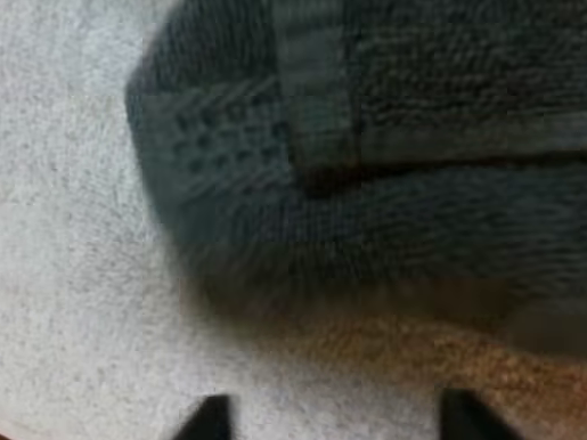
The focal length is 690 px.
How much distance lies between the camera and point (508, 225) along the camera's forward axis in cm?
14.4

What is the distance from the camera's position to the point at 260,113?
0.492 ft

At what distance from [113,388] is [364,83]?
140 millimetres

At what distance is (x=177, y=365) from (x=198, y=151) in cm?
9.5

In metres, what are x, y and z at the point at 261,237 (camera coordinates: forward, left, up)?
(0.156, 0.007, -0.004)

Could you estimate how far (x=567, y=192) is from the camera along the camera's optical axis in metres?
0.14

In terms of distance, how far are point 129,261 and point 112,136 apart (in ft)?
0.13

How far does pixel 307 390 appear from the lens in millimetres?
220

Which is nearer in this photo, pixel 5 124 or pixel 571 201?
pixel 571 201

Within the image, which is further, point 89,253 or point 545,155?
point 89,253

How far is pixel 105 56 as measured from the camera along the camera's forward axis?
0.20 metres

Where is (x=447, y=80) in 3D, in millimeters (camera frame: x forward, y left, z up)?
(141, -31, 28)

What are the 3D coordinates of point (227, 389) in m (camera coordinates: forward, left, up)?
(0.224, 0.021, -0.055)

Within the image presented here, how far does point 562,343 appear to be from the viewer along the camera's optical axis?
0.15 meters

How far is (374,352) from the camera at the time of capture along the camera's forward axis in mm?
160

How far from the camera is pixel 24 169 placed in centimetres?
21.5

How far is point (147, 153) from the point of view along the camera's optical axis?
173 millimetres

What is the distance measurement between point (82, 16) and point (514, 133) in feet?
0.42

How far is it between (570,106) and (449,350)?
0.190 feet

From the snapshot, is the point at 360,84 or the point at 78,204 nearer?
the point at 360,84
